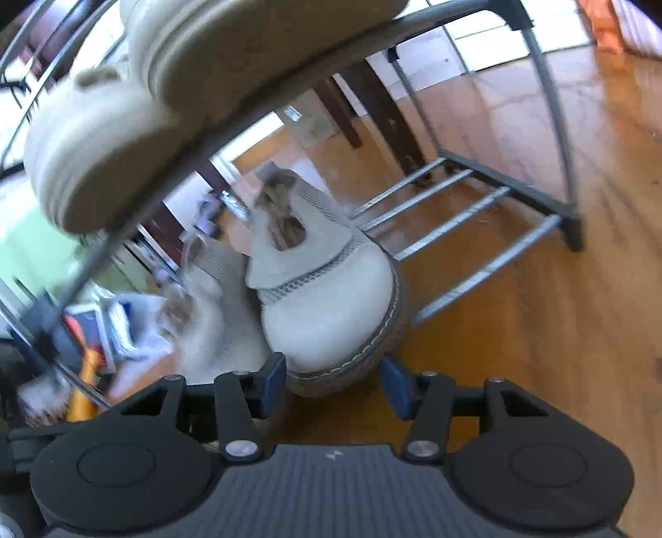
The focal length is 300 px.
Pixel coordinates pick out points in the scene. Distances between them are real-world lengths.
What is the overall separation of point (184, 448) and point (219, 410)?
0.064 feet

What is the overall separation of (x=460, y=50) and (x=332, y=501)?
3.983ft

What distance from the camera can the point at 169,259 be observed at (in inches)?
16.58

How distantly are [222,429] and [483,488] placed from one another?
5.6cm

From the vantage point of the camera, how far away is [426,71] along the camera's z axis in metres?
0.892

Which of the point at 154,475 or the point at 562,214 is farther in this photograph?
the point at 562,214

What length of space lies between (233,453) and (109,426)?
32 millimetres

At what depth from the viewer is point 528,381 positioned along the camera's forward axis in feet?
0.468

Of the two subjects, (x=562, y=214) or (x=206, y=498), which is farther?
(x=562, y=214)

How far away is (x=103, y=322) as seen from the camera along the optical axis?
0.635m

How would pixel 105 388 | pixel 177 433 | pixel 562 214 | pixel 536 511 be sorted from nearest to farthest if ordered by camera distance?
pixel 536 511 < pixel 177 433 < pixel 562 214 < pixel 105 388

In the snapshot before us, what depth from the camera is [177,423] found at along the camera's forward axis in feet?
0.211

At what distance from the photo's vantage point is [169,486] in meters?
0.041

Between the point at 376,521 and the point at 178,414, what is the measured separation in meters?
0.056

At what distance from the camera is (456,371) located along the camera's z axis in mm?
177

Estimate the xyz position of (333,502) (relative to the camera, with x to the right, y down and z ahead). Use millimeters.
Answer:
(0, 36, 42)

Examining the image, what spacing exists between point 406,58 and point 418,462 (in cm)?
122.1

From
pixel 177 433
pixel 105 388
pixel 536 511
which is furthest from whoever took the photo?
pixel 105 388

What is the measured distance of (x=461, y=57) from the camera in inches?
30.99

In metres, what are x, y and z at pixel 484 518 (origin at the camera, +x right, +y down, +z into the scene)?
(0.024, 0.037, 0.034)

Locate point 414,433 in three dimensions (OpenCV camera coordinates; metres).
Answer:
(0.019, 0.033, 0.062)

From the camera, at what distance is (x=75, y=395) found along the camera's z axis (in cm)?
52.3
